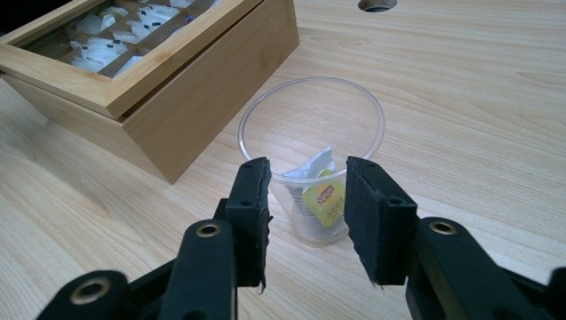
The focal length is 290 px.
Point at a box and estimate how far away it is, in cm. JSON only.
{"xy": [152, 110], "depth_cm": 21.3}
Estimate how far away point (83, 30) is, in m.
0.343
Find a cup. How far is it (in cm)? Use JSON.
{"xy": [313, 123], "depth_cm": 17.8}
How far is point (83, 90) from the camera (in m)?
0.204
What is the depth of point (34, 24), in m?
0.315
